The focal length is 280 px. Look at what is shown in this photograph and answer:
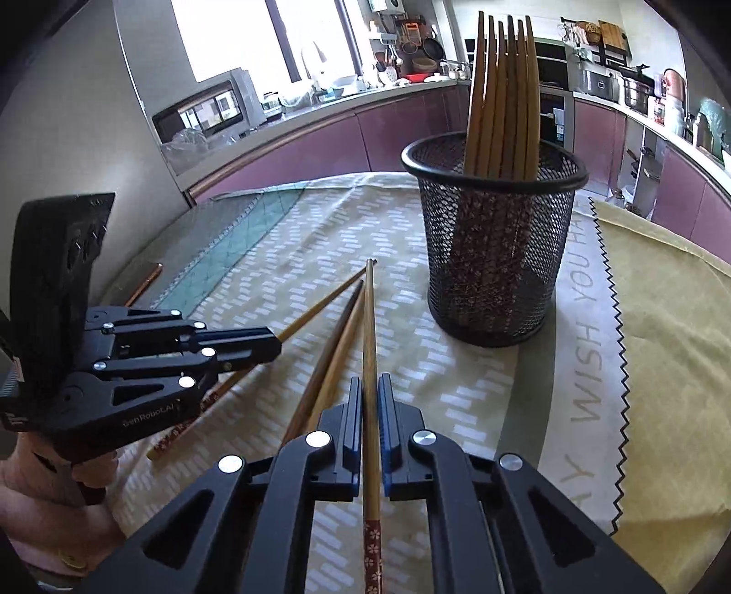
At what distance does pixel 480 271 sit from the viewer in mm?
118

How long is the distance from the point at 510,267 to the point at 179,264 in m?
0.389

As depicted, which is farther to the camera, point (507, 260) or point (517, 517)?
point (507, 260)

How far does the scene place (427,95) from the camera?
1282mm

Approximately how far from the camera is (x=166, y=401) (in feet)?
0.298

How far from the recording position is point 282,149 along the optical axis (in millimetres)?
702

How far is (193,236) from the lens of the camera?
370 millimetres

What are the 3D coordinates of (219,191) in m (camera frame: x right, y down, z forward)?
(-0.375, -0.317, 0.594)

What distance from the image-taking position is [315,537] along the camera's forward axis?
3.90 inches

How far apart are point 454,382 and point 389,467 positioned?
7.8cm

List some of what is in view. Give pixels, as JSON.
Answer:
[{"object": "black mesh holder", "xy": [493, 257]}, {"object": "yellow cloth", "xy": [677, 347]}]

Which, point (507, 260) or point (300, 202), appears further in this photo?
point (300, 202)

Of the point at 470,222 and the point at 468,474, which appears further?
the point at 470,222

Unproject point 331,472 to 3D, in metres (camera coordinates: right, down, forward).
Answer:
(-0.010, 0.043, 0.069)

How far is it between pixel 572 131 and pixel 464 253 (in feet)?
7.428

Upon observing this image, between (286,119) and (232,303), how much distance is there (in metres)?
0.746

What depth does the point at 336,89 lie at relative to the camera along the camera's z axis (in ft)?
4.265

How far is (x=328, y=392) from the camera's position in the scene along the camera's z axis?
14.8cm
